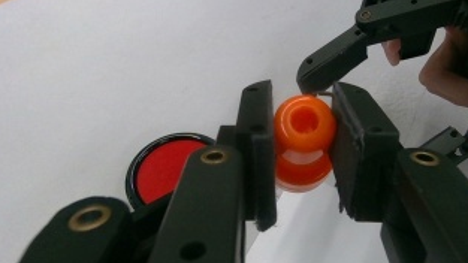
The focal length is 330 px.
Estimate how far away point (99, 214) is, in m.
0.063
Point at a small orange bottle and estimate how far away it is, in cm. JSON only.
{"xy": [304, 123], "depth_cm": 10.9}
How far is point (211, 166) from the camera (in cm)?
7.6
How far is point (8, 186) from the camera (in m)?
0.204
